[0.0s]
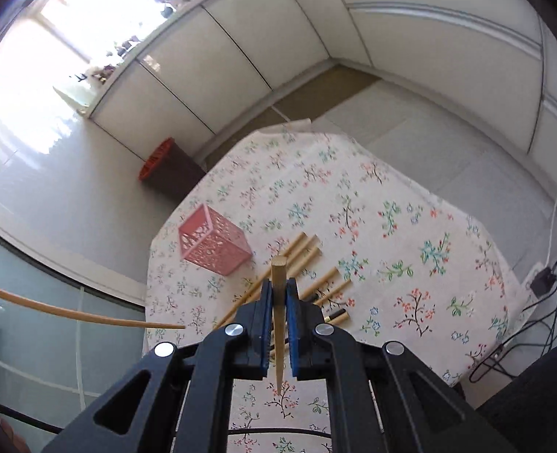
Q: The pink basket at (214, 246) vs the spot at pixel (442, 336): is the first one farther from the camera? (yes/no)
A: yes
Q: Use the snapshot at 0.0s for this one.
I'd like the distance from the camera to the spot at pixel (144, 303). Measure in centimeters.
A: The camera is separated from the spot at pixel (144, 303) by 52.9 cm.
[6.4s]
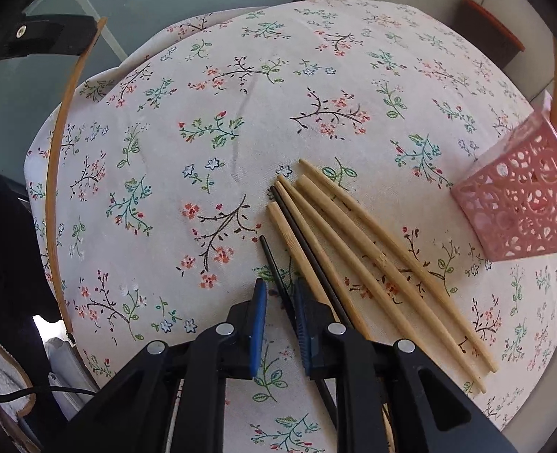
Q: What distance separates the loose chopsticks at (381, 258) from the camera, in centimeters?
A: The distance from the camera to the loose chopsticks at (381, 258) is 11.3 cm.
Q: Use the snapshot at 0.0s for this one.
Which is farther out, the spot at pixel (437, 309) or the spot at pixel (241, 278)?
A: Between the spot at pixel (437, 309) and the spot at pixel (241, 278), the object deeper in the scene is the spot at pixel (241, 278).
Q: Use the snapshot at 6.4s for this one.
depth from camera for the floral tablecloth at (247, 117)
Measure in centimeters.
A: The image puts the floral tablecloth at (247, 117) at a depth of 13.9 cm.
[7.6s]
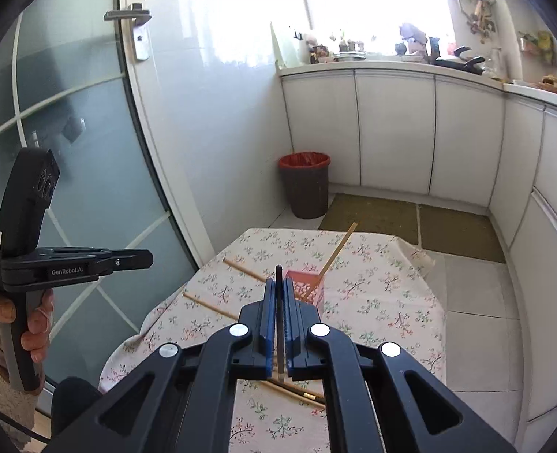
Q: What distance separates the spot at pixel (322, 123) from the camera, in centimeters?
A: Relative to the camera, the spot at pixel (322, 123) sits at a depth of 110.8 cm.
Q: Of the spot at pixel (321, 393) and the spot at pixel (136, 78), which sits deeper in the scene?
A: As for the spot at pixel (321, 393) and the spot at pixel (136, 78), the farther away is the spot at pixel (136, 78).
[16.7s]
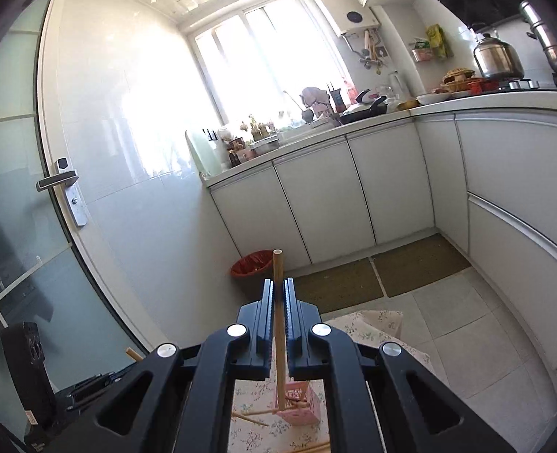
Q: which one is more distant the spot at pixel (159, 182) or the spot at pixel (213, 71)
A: Of the spot at pixel (159, 182) and the spot at pixel (213, 71), the more distant from the viewpoint is the spot at pixel (213, 71).
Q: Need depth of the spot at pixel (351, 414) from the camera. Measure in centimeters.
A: The distance from the camera to the spot at pixel (351, 414) is 4.0 cm.
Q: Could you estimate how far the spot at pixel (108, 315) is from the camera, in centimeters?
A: The distance from the camera to the spot at pixel (108, 315) is 39.3 cm.
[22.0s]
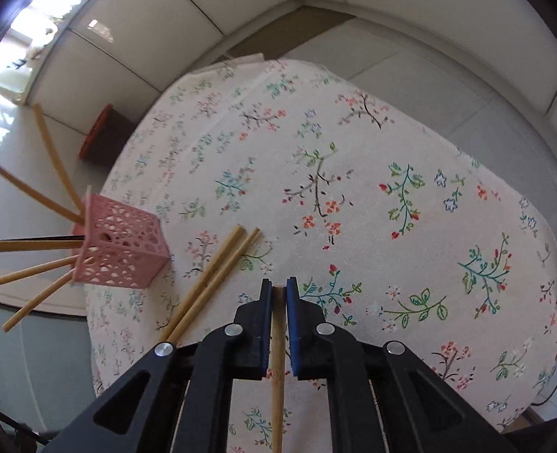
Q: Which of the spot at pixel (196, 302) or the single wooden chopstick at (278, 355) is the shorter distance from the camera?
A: Of the spot at pixel (196, 302) and the single wooden chopstick at (278, 355), the one in front from the camera's view is the single wooden chopstick at (278, 355).
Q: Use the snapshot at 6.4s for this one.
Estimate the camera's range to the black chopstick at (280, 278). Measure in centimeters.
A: Seen from the camera, the black chopstick at (280, 278) lies at a depth of 11.8 cm.
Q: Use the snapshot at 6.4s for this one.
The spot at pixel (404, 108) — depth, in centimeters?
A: From the lens, the spot at pixel (404, 108) is about 13.5 cm away.
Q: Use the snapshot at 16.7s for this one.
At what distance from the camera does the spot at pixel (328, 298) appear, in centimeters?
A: The spot at pixel (328, 298) sits 111.8 cm from the camera.
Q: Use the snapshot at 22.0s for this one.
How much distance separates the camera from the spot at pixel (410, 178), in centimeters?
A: Seen from the camera, the spot at pixel (410, 178) lies at a depth of 13.5 cm.
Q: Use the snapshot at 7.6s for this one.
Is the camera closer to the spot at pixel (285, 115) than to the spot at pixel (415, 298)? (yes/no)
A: no
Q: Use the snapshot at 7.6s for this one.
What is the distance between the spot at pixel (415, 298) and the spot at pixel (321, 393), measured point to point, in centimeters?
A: distance from the spot at pixel (415, 298) to the spot at pixel (321, 393) is roughly 27.8 cm
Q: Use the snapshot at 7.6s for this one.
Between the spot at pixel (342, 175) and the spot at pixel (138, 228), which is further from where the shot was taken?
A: Depth comparison of the spot at pixel (138, 228) and the spot at pixel (342, 175): the farther is the spot at pixel (342, 175).
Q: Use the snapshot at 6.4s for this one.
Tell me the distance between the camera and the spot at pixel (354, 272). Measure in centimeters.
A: The spot at pixel (354, 272) sits 11.5 cm from the camera.
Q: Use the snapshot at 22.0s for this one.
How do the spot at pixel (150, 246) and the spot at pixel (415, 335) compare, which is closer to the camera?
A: Between the spot at pixel (150, 246) and the spot at pixel (415, 335), the one more in the foreground is the spot at pixel (415, 335).
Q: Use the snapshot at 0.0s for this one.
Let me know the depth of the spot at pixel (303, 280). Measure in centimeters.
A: Measured from the camera, the spot at pixel (303, 280) is 31.1 cm away.
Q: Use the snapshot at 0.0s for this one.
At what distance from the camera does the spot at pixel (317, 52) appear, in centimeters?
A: The camera's distance to the spot at pixel (317, 52) comes out to 95.7 cm.
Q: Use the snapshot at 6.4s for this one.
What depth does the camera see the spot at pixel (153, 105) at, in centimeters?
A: Judging by eye, the spot at pixel (153, 105) is 15.0 cm from the camera.
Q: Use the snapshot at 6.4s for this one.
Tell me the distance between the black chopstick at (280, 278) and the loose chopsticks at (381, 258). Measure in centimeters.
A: The 3D distance between the black chopstick at (280, 278) and the loose chopsticks at (381, 258) comes to 5.7 cm.
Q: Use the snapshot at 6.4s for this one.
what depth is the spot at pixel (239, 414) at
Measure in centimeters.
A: The spot at pixel (239, 414) lies at roughly 10.4 cm from the camera.
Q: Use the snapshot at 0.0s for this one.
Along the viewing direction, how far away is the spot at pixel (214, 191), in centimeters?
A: The camera's distance to the spot at pixel (214, 191) comes out to 53.0 cm.
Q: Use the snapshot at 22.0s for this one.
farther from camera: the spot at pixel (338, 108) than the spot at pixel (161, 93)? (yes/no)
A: no
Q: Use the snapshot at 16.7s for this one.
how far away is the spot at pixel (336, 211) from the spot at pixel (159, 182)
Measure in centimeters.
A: As the crow flies, the spot at pixel (159, 182) to the spot at pixel (336, 211) is 88.7 cm.
